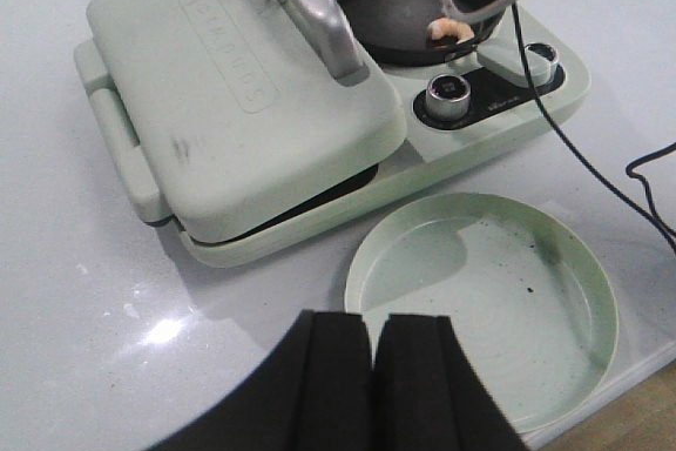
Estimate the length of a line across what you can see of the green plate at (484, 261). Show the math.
Actual size ≈ 18.3 cm
Edge pixels: (377, 226), (606, 368)
Size in the image = √((606 − 377)² + (368 − 226)²) = 269 px
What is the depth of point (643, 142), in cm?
51.1
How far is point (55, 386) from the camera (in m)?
0.377
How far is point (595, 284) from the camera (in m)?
0.410
